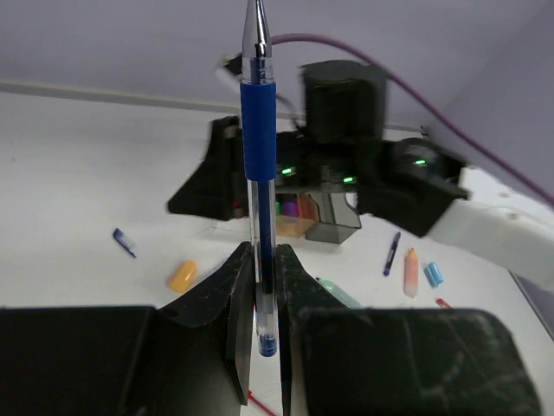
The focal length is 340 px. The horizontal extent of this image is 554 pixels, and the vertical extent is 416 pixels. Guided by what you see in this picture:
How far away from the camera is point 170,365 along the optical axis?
47 millimetres

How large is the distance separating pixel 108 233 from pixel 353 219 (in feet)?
1.257

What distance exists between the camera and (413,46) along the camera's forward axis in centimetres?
73.5

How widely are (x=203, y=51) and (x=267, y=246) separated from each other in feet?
1.970

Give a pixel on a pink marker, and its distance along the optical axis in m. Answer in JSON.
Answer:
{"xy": [411, 271], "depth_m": 0.632}

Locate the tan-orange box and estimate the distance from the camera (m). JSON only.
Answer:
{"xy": [296, 227], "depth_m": 0.552}

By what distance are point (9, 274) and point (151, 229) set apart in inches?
6.74

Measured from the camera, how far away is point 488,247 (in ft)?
0.929

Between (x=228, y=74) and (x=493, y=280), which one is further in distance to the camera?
(x=493, y=280)

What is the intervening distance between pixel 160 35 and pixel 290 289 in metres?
0.618

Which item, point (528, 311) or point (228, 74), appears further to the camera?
point (528, 311)

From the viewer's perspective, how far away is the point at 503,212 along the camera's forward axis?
0.877 feet

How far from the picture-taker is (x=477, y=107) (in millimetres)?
868

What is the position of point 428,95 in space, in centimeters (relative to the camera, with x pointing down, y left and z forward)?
(-30.8, -39.2, 88.7)

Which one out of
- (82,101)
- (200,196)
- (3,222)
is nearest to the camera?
(200,196)

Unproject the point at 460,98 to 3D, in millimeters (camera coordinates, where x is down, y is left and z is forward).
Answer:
(-310, -490, 911)

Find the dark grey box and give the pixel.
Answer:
[335, 217]

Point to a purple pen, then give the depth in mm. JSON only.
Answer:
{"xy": [391, 253], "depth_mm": 644}

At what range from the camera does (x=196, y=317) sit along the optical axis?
0.070 meters

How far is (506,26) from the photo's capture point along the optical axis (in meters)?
0.754

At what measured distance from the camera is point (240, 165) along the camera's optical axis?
31.4 cm

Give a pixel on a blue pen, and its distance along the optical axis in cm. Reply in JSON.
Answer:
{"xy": [258, 156], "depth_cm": 10.4}
